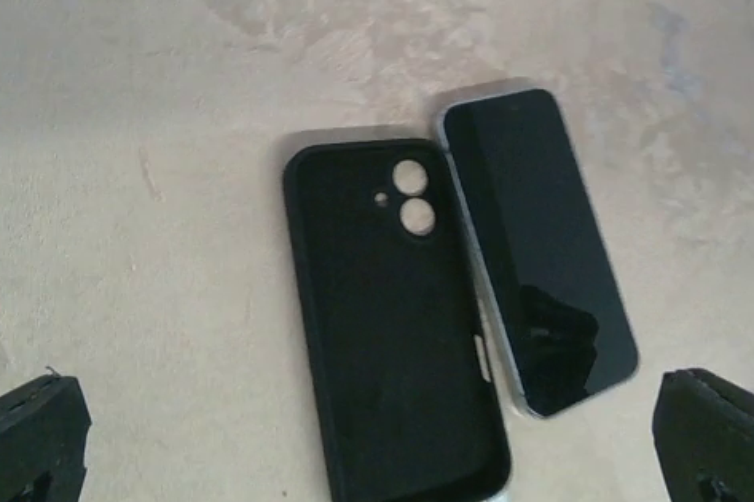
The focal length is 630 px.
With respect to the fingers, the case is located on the right.
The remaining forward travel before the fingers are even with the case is 13.2 cm.
